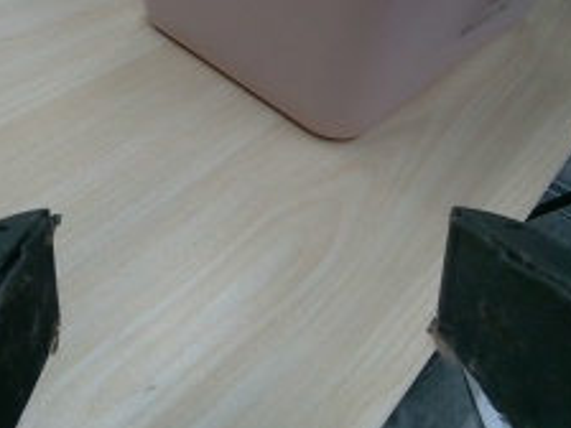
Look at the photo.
- Camera-to-spot at (26, 161) range? I need it in centimetres. Digits only.
= 21.5
- Where along the depth axis is the spot at (276, 419), counting from the camera? I need it in centimetres. Digits only.
= 17.0
- I'd like to know which is nearer the camera: the spot at (381, 345) or the spot at (256, 149).
= spot at (381, 345)
- How far is the spot at (118, 31) from where the picture was taken? I need it in centimetres. Digits only.
= 28.8
- Let me know whether the spot at (406, 159) is farther from the camera than 60 cm. Yes or no?
= no
- Tell me the distance between the camera and the spot at (85, 368). I need it in centimetres. Digits only.
= 16.6
- Measure how far the spot at (118, 31) and the spot at (276, 419) are from each other. I need it in centimetres. Digits only.
= 21.8
